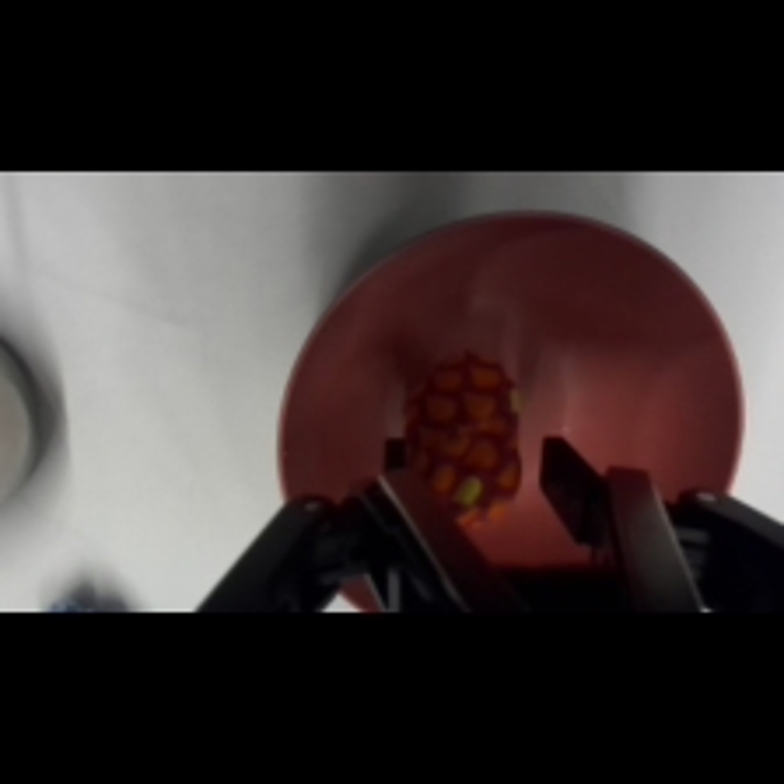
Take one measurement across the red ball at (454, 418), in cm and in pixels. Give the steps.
True size ≈ 4.3 cm
Opposite edges: (420, 384), (517, 480)
Size in pixels = sqrt((517 - 420)^2 + (480 - 384)^2) = 136 px
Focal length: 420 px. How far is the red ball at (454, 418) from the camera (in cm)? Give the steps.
Distance from the camera = focal length * true size / size in pixels = 420 * 4.3 / 136 = 13.3 cm
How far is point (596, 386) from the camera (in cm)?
20.8
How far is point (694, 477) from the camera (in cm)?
17.9
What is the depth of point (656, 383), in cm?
18.6
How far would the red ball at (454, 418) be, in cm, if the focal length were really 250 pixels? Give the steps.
Distance from the camera = focal length * true size / size in pixels = 250 * 4.3 / 136 = 7.9 cm
